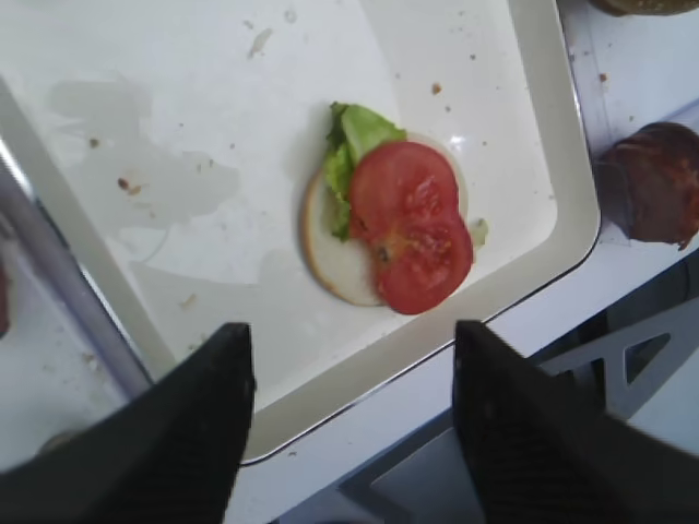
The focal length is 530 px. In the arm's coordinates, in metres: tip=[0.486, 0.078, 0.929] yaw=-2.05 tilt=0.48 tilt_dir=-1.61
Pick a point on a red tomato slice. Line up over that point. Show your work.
Red tomato slice: pixel (404, 191)
Where the gripper would land: (218, 247)
Offset right in the picture ≈ 0.081 m
Offset up in the picture ≈ 0.025 m
Picture right, in the arm's axes = (cos(yaw), sin(yaw)) = (cos(-2.05), sin(-2.05)) = (-0.461, -0.887)
Picture up, in the arm's axes = (-sin(yaw), cos(yaw)) = (0.887, -0.461)
Move = offset right · picture right + offset up · picture up = 0.081 · (-0.461, -0.887) + 0.025 · (0.887, -0.461) = (-0.015, -0.083) m
Goal = tip + move = (0.486, 0.078) + (-0.015, -0.083) = (0.471, -0.005) m
Length of the move = √((-0.015)² + (-0.083)²) = 0.084 m
Lined up before moving (within 0.02 m)? 0.084 ≥ 0.02, so no
